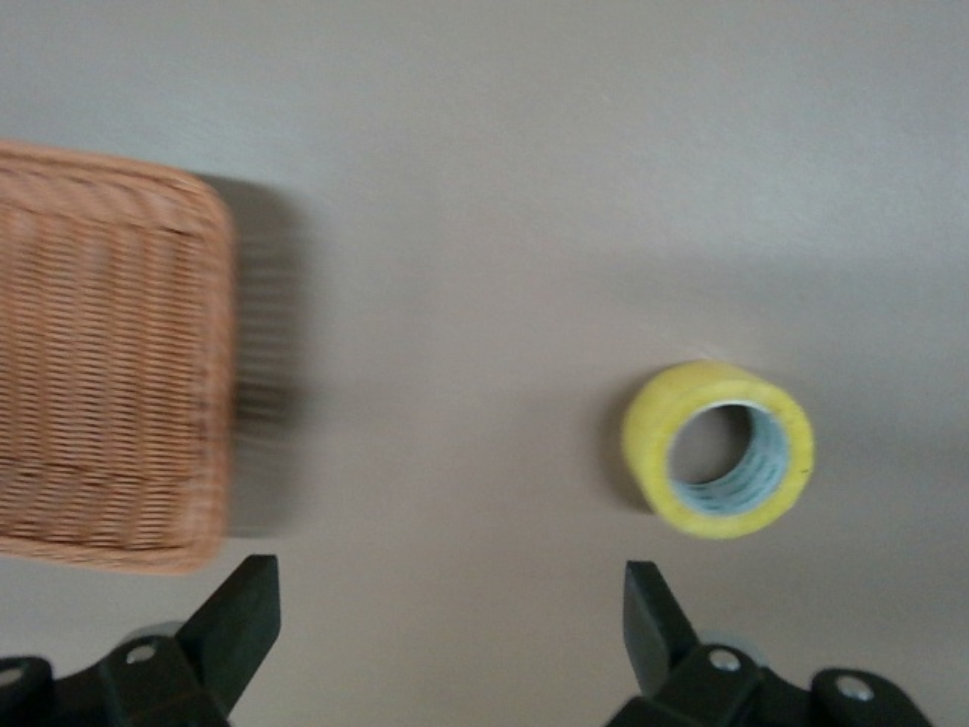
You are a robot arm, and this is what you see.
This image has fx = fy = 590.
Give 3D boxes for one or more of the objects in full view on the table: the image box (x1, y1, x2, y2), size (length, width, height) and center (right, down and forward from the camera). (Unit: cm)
- yellow tape roll: [622, 360, 813, 538]; [11.5, 10.5, 4.8]; [15.0, 5.4, 38.7] cm

